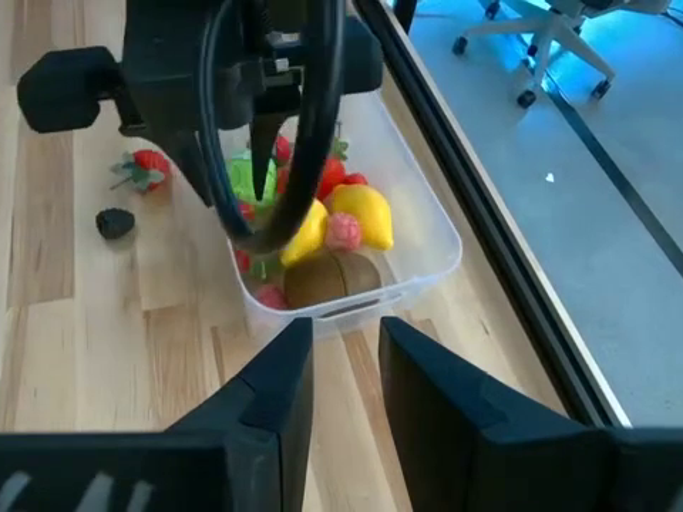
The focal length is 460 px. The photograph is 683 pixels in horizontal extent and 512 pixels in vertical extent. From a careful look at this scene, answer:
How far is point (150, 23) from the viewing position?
0.546 ft

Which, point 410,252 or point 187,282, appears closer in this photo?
point 187,282

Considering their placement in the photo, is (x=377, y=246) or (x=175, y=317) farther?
(x=377, y=246)

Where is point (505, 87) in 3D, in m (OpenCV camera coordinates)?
(0.668, -0.690, 1.943)

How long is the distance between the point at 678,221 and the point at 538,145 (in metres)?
0.541

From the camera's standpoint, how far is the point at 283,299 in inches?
12.58

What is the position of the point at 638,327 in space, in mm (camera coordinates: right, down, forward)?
(880, 215, 1434)

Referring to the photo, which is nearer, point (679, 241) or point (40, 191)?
point (40, 191)

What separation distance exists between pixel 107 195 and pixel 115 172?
0.94 inches

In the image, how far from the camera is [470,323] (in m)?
0.355

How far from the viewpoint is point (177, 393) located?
0.944 feet

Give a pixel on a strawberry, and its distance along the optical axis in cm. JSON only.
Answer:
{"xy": [143, 168], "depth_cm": 36.3}

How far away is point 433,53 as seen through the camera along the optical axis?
1.984 meters

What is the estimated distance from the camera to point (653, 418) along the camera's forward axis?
1285mm

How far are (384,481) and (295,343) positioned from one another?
0.235 meters

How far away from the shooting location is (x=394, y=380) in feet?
0.297

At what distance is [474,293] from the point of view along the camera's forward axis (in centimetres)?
37.0

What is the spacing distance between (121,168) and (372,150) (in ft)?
0.678
